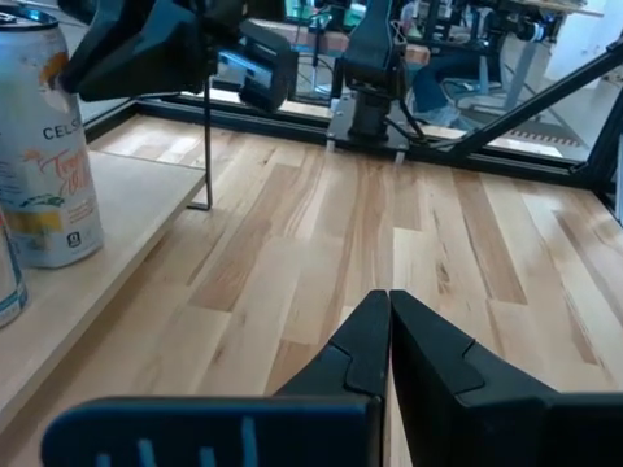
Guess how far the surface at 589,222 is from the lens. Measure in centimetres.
53cm.
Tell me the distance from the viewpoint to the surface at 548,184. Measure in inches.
25in.
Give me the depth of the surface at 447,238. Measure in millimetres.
470mm.
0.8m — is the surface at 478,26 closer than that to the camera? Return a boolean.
False
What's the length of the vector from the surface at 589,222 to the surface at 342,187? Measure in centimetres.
34cm.
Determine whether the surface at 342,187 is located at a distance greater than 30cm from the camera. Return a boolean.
True
